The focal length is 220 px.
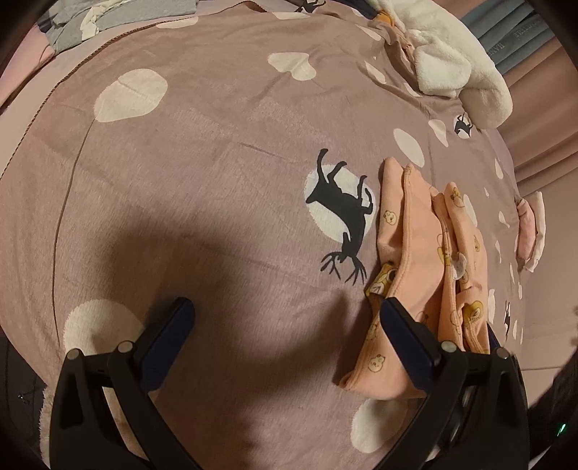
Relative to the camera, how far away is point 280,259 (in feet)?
0.421

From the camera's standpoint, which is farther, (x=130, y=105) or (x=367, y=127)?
(x=367, y=127)

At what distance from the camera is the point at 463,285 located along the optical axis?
0.469ft

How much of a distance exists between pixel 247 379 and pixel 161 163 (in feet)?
0.437

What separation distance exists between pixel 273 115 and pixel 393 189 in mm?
124

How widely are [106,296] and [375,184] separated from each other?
0.217 m

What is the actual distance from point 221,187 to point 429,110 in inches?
17.13

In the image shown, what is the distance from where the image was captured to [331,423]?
0.350 ft

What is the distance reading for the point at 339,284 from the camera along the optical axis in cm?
14.0

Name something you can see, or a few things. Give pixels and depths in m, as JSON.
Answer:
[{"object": "bed cover", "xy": [217, 181], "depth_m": 0.125}]

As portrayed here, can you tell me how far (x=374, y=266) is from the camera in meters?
0.158

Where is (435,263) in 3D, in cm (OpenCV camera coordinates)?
(11.6, 2.1, 14.8)

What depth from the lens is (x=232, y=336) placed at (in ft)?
0.343

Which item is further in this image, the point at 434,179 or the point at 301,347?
the point at 434,179

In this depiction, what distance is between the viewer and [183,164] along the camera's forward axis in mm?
119

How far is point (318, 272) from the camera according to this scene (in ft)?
0.447

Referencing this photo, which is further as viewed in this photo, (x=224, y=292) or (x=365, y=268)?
(x=365, y=268)

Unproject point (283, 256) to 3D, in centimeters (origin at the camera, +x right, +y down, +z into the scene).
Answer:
(-0.4, 1.2, 13.0)
